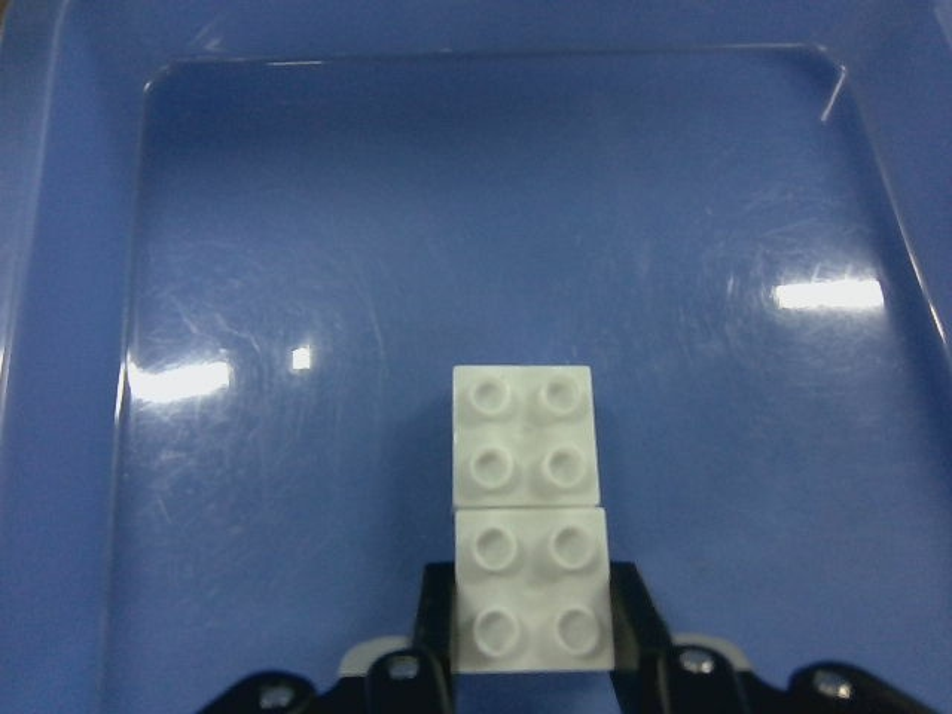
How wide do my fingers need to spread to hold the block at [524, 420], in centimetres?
approximately 3 cm
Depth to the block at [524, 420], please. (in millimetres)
approximately 153 mm
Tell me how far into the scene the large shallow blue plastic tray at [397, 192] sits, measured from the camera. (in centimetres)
approximately 20 cm
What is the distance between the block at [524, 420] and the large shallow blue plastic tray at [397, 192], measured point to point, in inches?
approximately 3 in
